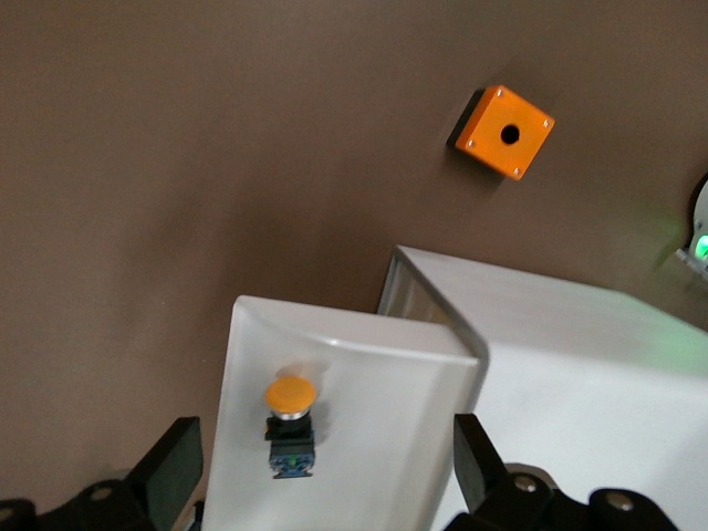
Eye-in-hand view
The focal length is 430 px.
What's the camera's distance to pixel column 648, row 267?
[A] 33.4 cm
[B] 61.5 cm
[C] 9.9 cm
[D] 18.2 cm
[B] 61.5 cm
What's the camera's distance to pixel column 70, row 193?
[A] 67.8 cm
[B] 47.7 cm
[B] 47.7 cm
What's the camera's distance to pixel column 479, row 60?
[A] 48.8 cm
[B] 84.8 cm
[A] 48.8 cm
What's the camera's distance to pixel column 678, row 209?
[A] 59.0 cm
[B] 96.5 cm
[A] 59.0 cm
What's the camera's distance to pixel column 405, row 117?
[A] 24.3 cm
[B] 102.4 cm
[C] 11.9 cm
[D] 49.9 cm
[D] 49.9 cm
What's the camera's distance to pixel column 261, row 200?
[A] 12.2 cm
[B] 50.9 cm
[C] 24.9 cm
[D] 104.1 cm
[B] 50.9 cm
